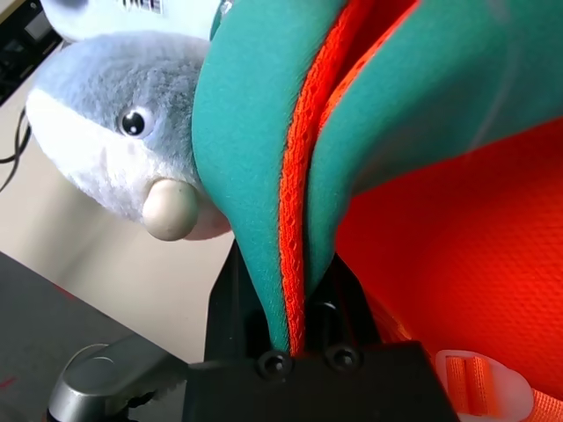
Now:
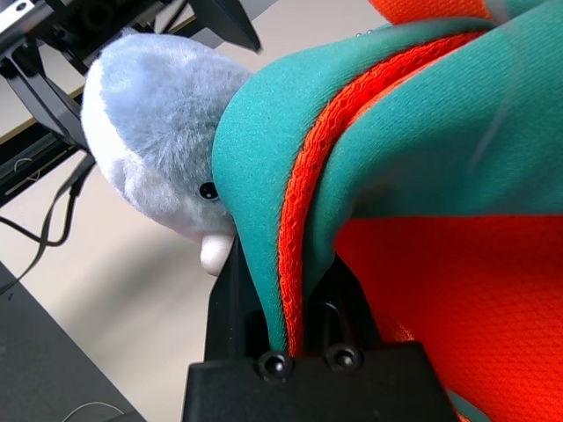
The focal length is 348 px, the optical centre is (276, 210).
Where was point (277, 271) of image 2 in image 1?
moved
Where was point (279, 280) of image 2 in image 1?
moved
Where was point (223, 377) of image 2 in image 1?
on the gripper
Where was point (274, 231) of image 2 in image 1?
moved
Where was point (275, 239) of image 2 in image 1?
moved
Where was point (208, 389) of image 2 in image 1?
on the gripper
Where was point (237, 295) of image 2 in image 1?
on the gripper
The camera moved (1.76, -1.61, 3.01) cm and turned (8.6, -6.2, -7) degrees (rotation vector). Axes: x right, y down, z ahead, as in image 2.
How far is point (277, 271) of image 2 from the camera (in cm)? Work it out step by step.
Match in image 1: it moved, so can't triangulate
Depth ~ 7.8 cm
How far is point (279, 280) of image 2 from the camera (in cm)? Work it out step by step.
Match in image 1: it moved, so can't triangulate
Depth ~ 7.8 cm
